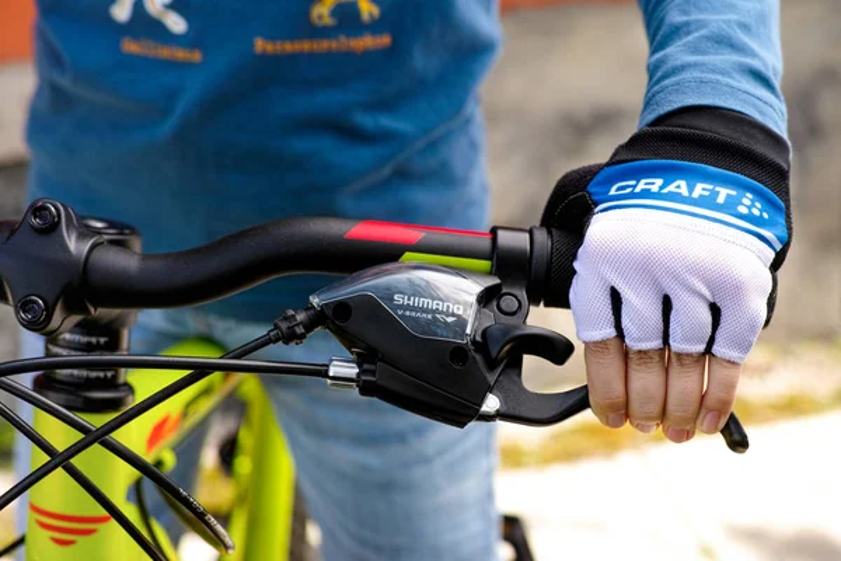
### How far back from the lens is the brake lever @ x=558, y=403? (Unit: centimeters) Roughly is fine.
The depth is 68 cm.

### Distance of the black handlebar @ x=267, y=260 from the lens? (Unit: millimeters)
I'd estimate 711 mm.

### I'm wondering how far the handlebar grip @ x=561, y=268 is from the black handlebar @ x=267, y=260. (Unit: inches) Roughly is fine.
About 6 in apart.

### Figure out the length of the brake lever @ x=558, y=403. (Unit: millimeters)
Roughly 124 mm.

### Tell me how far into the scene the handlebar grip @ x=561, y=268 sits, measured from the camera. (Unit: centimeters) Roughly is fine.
Roughly 69 cm.

